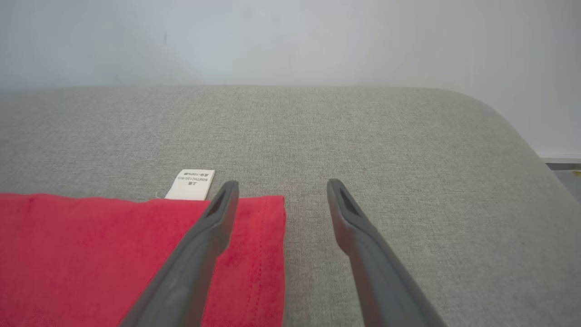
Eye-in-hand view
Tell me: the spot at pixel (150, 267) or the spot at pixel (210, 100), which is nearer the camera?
spot at pixel (150, 267)

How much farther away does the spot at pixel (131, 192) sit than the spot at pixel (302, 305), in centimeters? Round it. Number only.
4

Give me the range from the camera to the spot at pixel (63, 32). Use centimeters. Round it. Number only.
33

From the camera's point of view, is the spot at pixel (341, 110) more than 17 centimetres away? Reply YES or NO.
YES.

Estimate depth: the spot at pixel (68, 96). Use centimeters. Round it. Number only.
24

